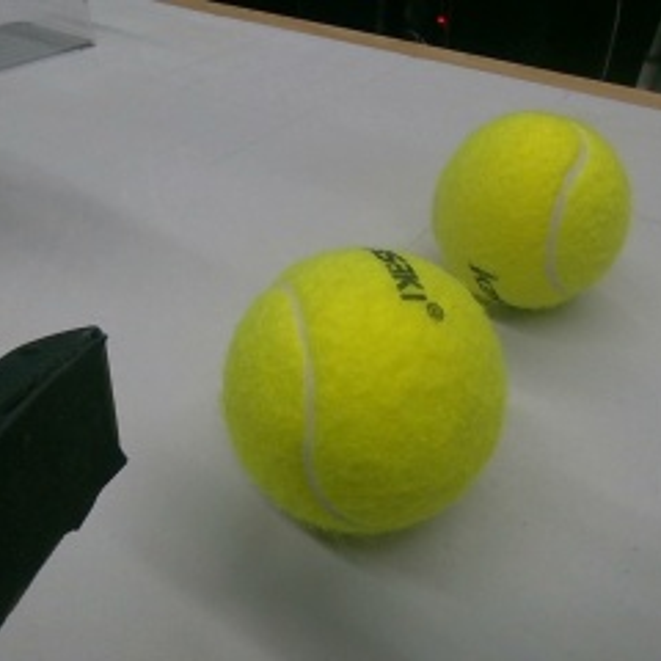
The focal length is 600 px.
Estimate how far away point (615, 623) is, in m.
0.136
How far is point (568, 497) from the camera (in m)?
0.161
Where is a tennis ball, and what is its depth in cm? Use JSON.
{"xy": [364, 364], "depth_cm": 11.4}
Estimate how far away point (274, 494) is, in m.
0.130
